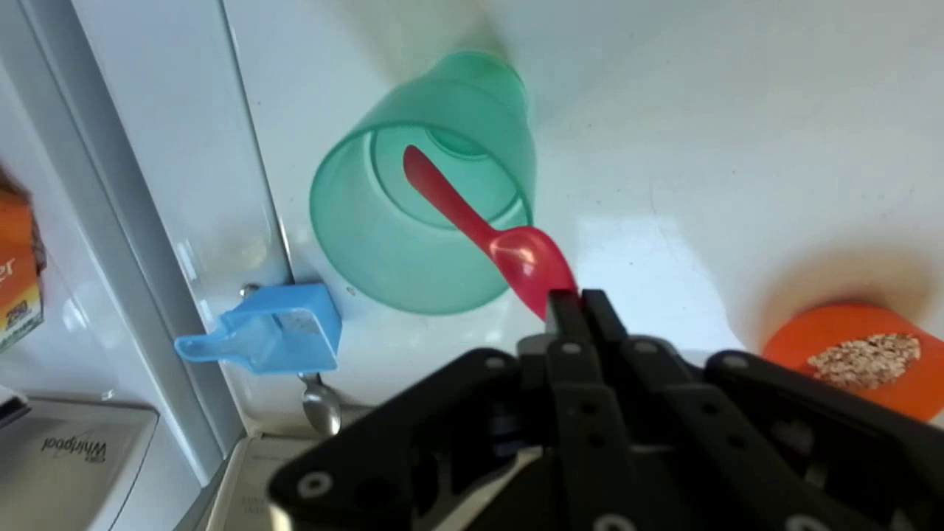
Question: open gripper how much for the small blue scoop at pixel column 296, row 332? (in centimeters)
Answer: 7.0 cm

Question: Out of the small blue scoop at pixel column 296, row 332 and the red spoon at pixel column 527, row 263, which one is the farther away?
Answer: the small blue scoop

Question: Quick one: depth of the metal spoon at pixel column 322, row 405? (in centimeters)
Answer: 49.5 cm

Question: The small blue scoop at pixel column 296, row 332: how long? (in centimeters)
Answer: 10.0 cm

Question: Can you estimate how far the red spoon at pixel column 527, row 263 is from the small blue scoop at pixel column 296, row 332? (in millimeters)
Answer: 318 mm

